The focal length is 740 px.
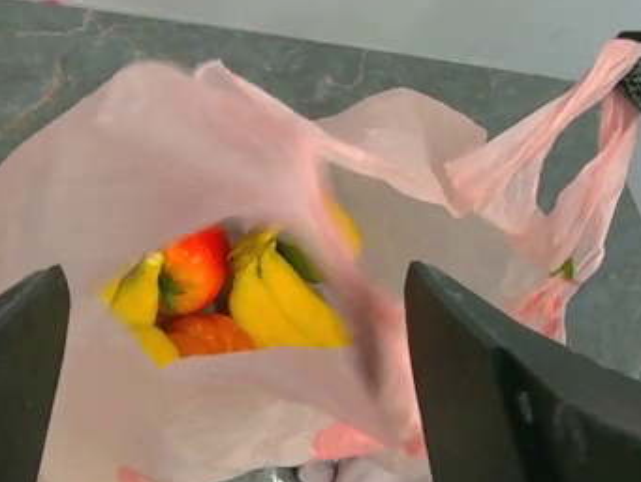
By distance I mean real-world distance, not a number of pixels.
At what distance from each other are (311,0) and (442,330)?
579mm

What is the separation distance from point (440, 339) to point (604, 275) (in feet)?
2.685

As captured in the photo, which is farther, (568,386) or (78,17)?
(78,17)

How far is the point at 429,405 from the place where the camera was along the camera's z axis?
13.7 cm

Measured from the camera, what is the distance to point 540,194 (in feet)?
2.856

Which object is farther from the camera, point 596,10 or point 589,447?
point 596,10

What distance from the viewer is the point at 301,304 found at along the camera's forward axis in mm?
523

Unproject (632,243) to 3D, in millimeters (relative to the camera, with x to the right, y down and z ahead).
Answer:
(384, 2, 956)

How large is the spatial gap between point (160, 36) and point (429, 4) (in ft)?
0.905

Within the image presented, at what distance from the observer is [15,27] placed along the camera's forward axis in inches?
20.46

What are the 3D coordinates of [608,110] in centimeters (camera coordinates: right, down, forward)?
(13.9, -6.4, 36.9)

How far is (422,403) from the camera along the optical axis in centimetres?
14.4

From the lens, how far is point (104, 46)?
563mm

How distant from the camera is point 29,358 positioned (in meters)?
0.119

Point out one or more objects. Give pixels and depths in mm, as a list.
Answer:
- red fruit (196, 268): 466 mm
- tangerine (207, 336): 485 mm
- bananas (281, 302): 516 mm

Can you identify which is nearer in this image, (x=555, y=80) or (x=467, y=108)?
(x=467, y=108)

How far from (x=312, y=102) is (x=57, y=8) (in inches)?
9.78

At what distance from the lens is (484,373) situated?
0.108 metres
